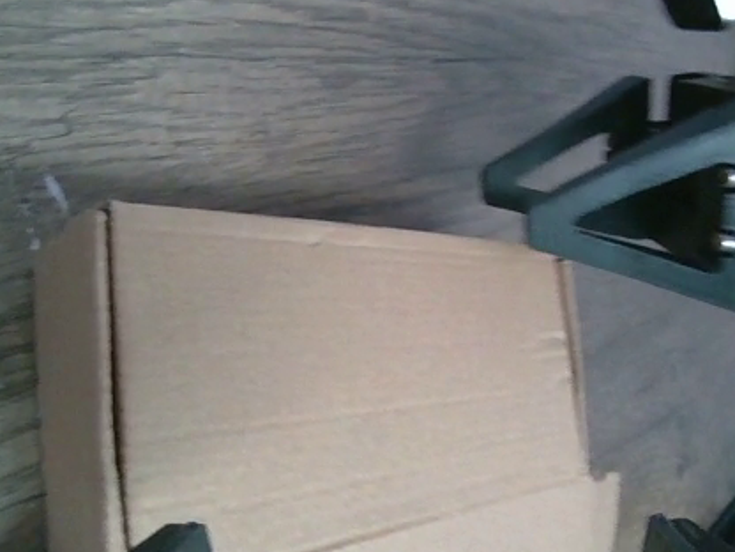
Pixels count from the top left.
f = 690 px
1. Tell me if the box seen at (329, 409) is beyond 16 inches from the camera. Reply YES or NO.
NO
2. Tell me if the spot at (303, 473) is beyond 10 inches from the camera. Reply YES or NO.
NO
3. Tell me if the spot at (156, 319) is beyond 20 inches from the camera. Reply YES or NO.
NO
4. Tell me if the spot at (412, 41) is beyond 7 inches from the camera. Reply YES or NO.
YES
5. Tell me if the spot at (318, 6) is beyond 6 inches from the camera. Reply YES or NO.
YES
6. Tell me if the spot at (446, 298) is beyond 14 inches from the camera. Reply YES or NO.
NO
